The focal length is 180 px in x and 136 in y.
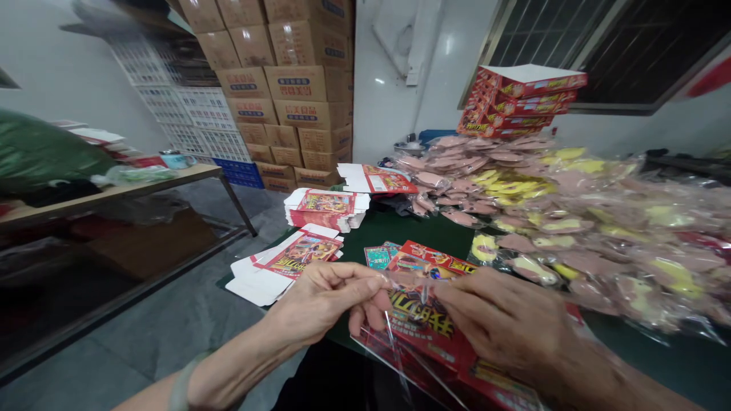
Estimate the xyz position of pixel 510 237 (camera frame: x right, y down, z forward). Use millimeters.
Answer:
(406, 112, 488)

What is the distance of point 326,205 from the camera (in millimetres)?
502

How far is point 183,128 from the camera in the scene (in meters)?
2.159

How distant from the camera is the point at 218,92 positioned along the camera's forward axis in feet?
5.167

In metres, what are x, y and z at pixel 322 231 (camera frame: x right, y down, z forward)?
(-0.102, 0.089, 0.489)

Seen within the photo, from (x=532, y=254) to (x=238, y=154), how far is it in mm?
2706

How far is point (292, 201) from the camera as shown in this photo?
1.705 feet

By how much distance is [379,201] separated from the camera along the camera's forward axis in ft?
2.251

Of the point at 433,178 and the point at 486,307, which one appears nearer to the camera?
the point at 486,307

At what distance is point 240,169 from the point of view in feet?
7.718

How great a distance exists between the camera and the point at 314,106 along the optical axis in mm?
1370

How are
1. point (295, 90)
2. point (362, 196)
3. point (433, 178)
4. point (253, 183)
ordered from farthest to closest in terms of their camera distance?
point (253, 183) → point (295, 90) → point (433, 178) → point (362, 196)

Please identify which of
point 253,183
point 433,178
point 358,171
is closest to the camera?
point 433,178

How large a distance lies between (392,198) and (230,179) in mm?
2906

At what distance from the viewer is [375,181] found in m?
0.674

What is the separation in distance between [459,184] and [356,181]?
0.385 metres

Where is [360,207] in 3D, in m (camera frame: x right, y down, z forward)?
(0.001, 0.005, 0.504)

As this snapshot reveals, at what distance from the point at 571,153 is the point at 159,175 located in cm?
157.6

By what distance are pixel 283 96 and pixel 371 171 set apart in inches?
49.39

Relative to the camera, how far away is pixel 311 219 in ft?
1.699

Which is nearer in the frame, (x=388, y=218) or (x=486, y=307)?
(x=486, y=307)

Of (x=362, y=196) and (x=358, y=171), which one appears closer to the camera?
(x=362, y=196)

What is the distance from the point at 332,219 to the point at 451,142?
1.882 feet
